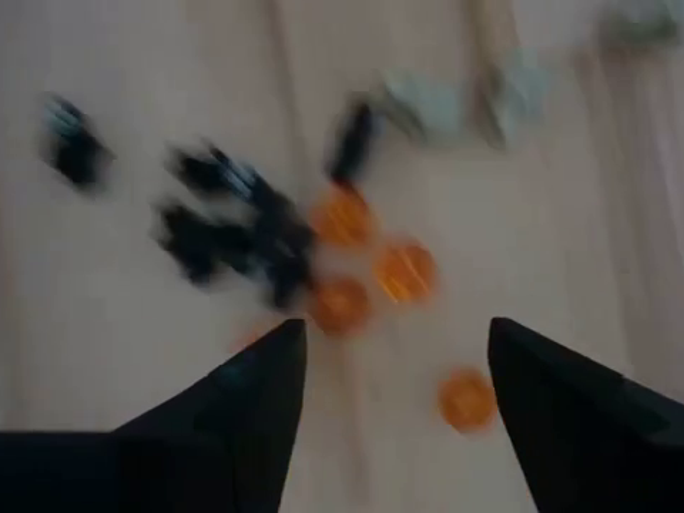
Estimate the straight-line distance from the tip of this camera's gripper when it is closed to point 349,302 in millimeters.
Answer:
69

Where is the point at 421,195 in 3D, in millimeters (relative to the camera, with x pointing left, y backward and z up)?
(-31, -184, 24)

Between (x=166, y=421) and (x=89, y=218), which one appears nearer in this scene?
(x=166, y=421)

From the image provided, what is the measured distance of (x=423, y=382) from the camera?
0.18 m

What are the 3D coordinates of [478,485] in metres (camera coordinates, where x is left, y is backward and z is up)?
(-0.053, -0.179, -0.089)

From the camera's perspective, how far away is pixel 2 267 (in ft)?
0.61

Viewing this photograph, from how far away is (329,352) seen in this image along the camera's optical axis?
18.2 cm

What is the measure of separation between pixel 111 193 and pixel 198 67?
0.201 ft

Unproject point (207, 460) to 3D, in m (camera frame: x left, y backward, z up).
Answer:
(0.016, -0.054, -0.024)

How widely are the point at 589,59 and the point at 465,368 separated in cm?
13.3

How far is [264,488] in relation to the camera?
0.249ft

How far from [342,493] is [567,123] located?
6.73 inches

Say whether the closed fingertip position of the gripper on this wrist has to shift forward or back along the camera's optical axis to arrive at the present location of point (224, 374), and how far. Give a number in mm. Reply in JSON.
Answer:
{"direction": "back", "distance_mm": 32}

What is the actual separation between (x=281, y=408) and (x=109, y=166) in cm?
14.6

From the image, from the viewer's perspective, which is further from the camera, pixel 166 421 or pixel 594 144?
pixel 594 144

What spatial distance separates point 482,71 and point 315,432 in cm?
15.7

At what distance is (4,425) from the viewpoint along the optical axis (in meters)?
0.18

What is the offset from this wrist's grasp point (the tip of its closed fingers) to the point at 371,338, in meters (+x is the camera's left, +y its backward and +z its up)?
(0.000, -0.073, -0.013)

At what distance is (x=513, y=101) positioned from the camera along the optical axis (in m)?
0.17

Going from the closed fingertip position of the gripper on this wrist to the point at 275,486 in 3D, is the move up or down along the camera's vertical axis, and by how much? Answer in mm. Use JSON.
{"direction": "down", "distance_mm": 22}

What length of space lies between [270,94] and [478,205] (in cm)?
9.4

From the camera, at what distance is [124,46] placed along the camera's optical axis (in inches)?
7.42

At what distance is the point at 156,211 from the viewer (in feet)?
0.61

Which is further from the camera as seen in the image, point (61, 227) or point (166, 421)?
point (61, 227)

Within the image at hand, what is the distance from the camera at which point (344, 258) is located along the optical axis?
183mm
